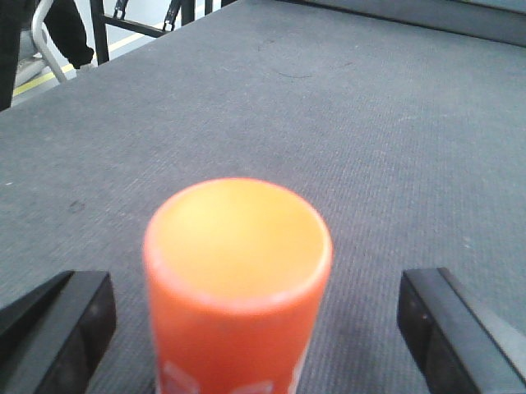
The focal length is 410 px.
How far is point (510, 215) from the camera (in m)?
0.221
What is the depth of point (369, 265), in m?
0.178
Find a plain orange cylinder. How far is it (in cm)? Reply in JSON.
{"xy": [238, 249], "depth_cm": 8.0}
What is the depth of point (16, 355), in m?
0.074
